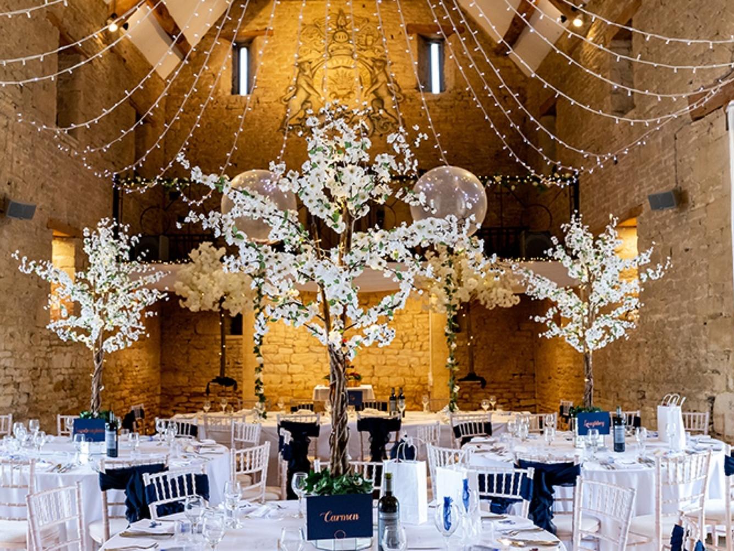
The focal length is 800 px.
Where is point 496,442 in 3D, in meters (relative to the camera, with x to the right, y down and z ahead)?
(1.04, 1.34, 6.43)

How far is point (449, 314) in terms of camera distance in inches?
370

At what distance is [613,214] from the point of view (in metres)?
11.0

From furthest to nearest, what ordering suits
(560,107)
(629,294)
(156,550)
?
(560,107) → (629,294) → (156,550)

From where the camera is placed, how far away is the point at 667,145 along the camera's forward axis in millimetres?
9364

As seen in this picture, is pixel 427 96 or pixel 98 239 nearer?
pixel 98 239

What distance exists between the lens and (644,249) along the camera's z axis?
392 inches

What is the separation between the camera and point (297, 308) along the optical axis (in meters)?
3.25

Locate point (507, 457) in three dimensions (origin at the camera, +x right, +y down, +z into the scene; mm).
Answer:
(988, 1276, 5613)

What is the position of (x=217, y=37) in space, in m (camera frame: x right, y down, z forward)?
(-2.69, -4.28, 14.34)

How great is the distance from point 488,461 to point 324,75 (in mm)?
10883

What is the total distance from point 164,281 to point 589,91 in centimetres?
690

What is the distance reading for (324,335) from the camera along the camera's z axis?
328cm

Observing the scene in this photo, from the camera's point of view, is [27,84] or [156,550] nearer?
[156,550]

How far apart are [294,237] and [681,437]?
3951 millimetres

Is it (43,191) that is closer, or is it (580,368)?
(43,191)

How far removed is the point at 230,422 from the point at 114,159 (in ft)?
20.8

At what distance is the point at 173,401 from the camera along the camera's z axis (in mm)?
14745

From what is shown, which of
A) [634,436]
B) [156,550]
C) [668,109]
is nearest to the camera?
[156,550]

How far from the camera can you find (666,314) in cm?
933

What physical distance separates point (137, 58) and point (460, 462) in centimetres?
1098

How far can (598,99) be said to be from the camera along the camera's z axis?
11347mm

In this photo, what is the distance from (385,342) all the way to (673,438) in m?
3.42
